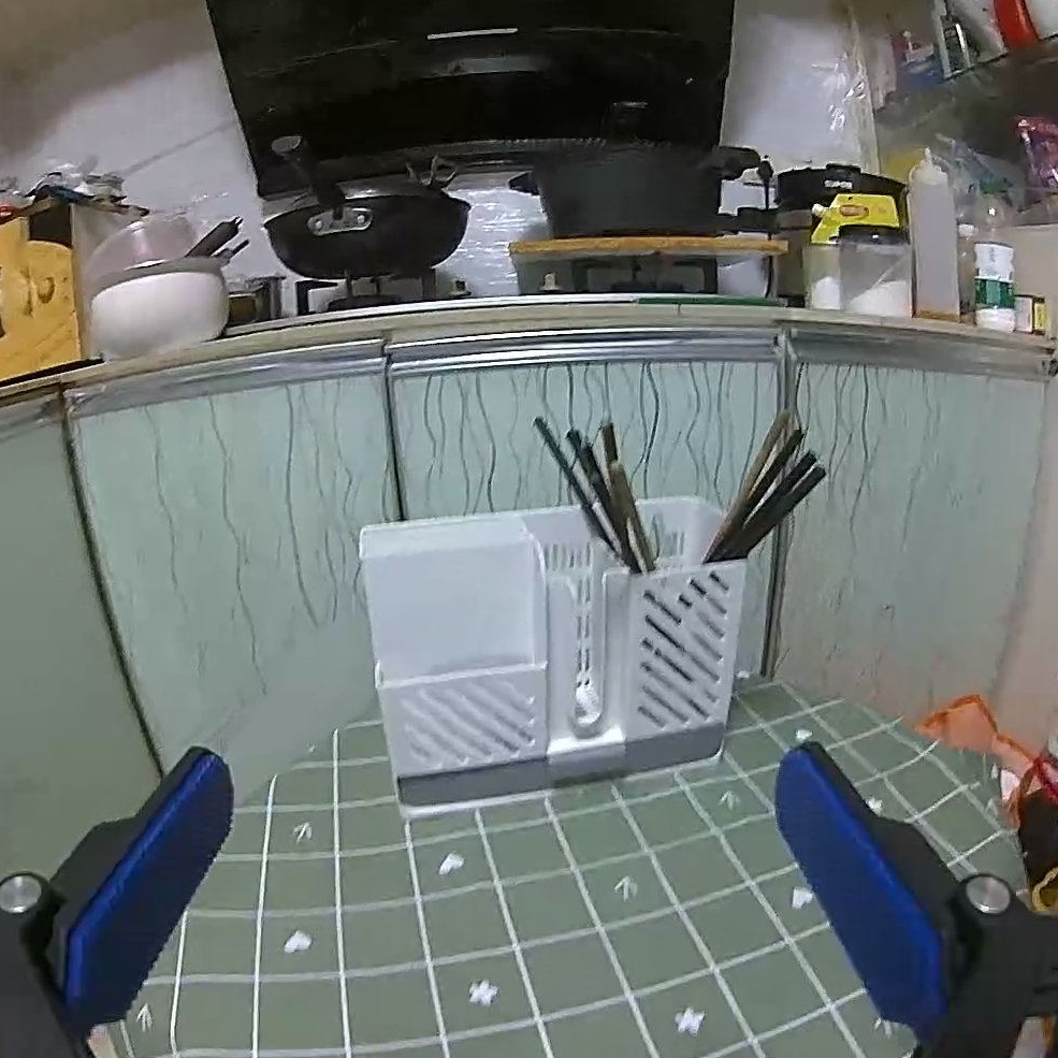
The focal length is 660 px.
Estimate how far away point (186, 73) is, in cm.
101.5
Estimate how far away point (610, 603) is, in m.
0.40
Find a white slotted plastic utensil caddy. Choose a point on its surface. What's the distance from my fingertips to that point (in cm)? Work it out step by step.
Where the fingertips would meet: at (498, 746), depth: about 13.1 cm
White slotted plastic utensil caddy: at (521, 650), depth: about 40.8 cm
Ahead = object depth - fingertip depth = 40.8 - 13.1 = 27.7 cm
Right of the fingertips: about 1.4 cm
Down from the fingertips: about 1.2 cm
Total distance = sqrt(ahead^2 + right^2 + down^2) = sqrt(27.7^2 + 1.4^2 + 1.2^2) = 27.8 cm
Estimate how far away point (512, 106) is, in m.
0.98
